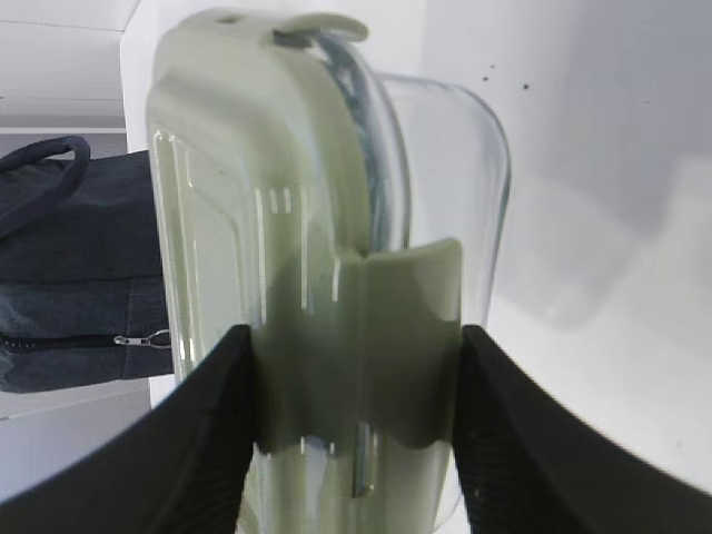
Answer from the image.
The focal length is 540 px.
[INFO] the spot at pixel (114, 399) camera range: 1.471 m
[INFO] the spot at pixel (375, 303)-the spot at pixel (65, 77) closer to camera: the spot at pixel (375, 303)
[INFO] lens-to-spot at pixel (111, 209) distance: 0.439 m
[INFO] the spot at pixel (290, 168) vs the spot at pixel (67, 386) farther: the spot at pixel (67, 386)
